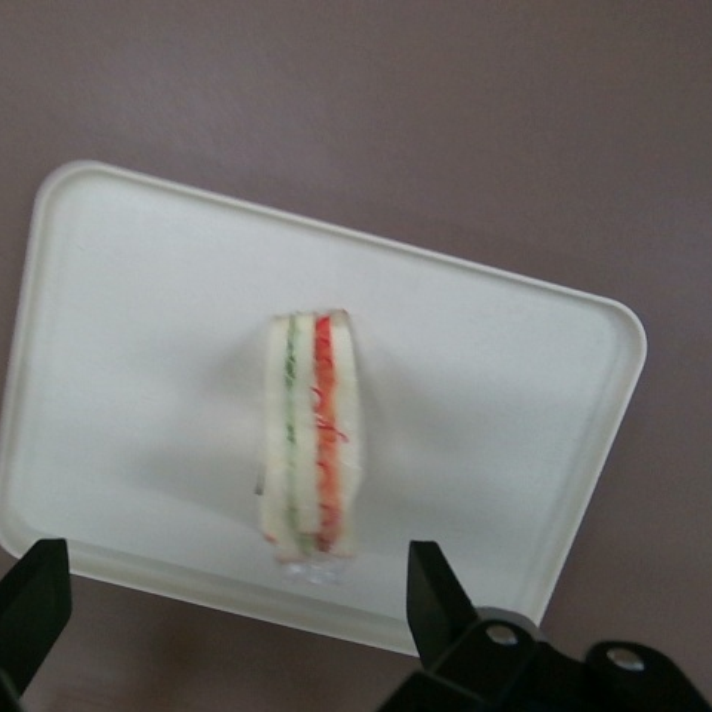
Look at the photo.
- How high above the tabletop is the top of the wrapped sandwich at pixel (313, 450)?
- Measured up from the tabletop, the highest point of the wrapped sandwich at pixel (313, 450) is at 5.6 cm.
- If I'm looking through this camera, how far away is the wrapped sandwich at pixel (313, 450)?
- In this image, the depth of the wrapped sandwich at pixel (313, 450) is roughly 33.2 cm.
